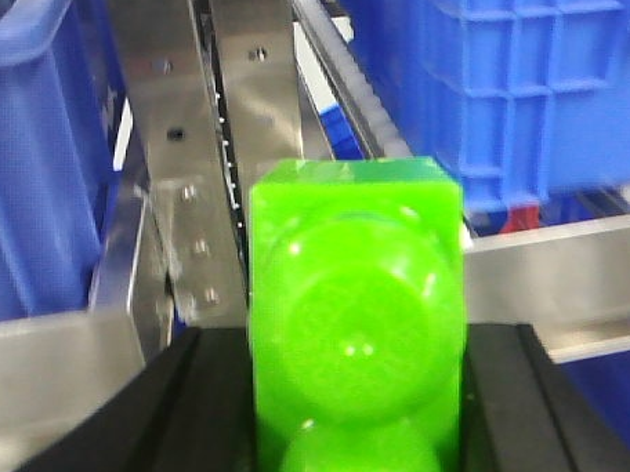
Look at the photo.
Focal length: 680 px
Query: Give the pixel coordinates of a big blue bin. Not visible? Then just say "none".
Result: (583, 29)
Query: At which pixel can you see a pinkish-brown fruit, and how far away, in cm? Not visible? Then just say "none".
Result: none
